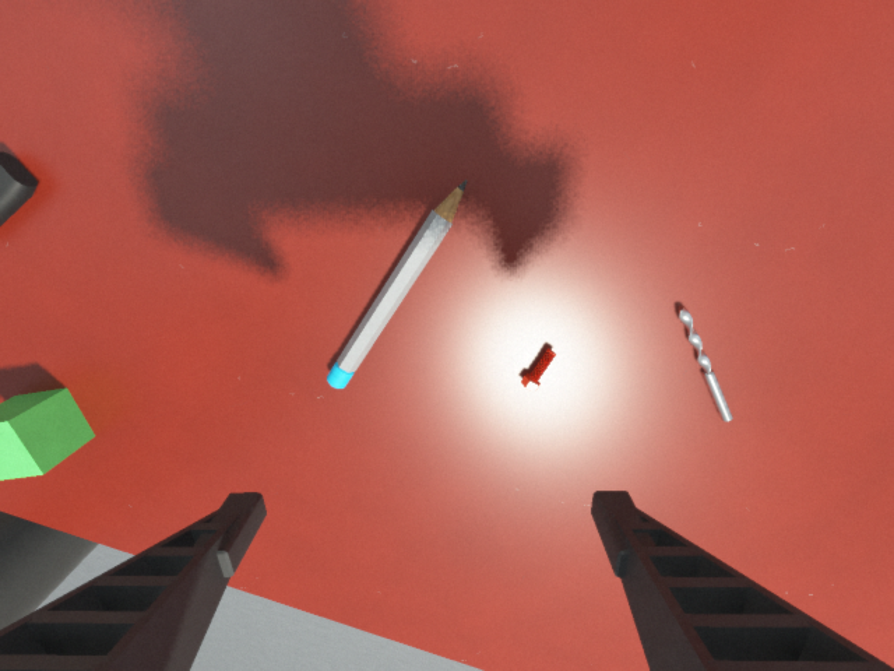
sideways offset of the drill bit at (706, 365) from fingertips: Right by 120 millimetres.
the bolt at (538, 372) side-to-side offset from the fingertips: Right by 45 millimetres.
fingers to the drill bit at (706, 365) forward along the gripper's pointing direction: 83 millimetres.
